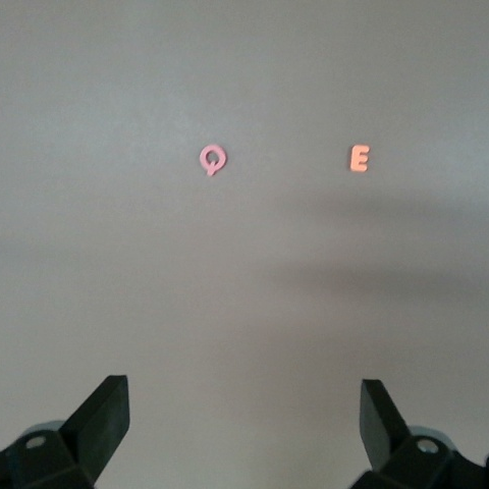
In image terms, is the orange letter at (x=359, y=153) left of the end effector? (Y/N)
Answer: N
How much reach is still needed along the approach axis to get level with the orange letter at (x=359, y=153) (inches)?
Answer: 14.2 in
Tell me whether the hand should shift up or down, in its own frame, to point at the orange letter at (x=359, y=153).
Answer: up
